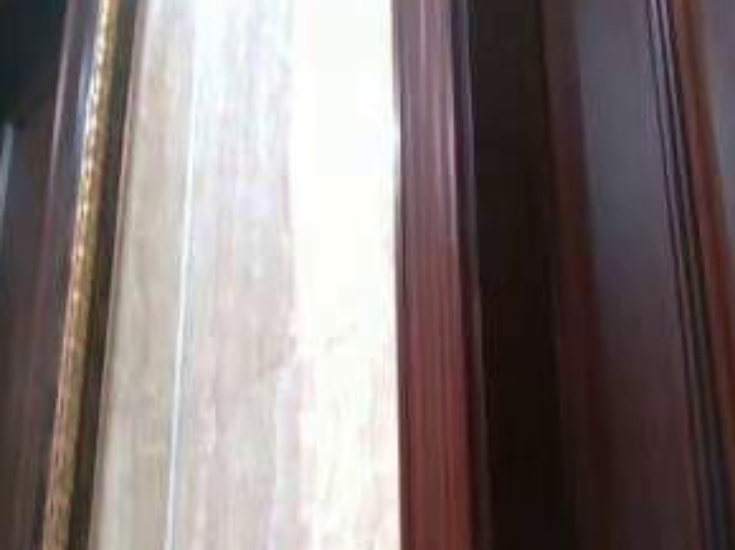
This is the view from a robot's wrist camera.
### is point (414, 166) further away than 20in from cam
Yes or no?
Yes

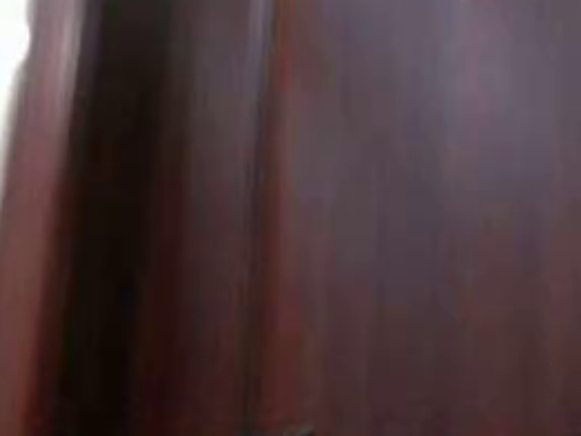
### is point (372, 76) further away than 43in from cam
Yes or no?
No

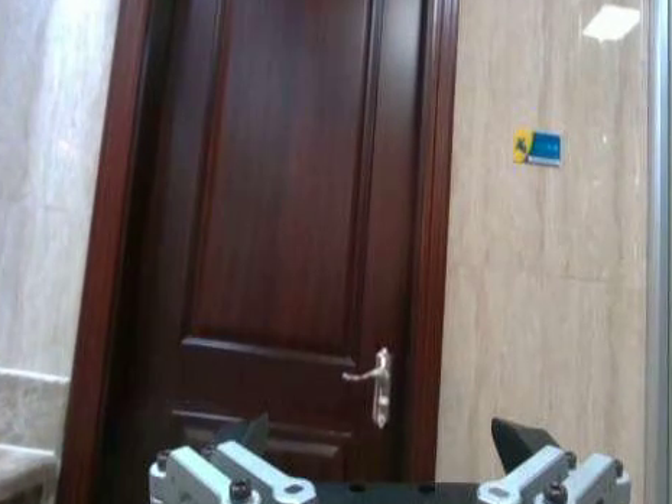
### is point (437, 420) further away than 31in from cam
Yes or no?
Yes

